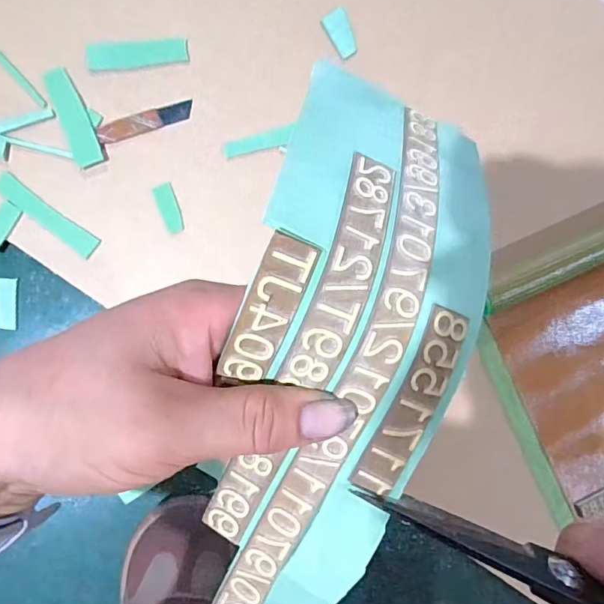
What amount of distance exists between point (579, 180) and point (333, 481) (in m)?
0.464

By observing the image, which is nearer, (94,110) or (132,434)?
(132,434)

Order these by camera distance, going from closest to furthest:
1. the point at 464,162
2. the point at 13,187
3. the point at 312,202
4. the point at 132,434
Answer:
the point at 132,434 → the point at 312,202 → the point at 464,162 → the point at 13,187

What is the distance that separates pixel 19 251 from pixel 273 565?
41.5cm

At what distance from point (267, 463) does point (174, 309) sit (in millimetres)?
65

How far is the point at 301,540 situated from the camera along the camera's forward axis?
6.72 inches

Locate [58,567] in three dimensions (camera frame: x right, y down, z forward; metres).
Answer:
(-0.233, 0.255, 0.468)

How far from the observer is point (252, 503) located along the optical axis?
0.174 m

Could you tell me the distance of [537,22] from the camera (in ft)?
1.579

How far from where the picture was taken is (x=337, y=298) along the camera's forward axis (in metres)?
0.149

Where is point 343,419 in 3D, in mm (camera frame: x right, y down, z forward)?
(13, 38, 155)

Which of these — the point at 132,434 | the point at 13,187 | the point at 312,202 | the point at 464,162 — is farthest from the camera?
the point at 13,187

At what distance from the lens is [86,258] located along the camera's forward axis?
1.535 feet

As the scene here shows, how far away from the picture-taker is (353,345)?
15.3 cm

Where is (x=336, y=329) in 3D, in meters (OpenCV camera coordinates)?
(0.011, 0.009, 0.151)

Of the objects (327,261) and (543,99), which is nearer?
(327,261)

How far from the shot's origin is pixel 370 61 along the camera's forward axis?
48.0cm

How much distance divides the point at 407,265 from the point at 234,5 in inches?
16.43

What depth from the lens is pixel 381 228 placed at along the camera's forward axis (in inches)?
6.24

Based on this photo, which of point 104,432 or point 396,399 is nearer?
point 104,432

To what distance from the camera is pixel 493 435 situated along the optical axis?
0.480 metres

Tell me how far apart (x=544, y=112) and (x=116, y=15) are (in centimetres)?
42.6

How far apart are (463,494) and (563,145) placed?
36.7cm
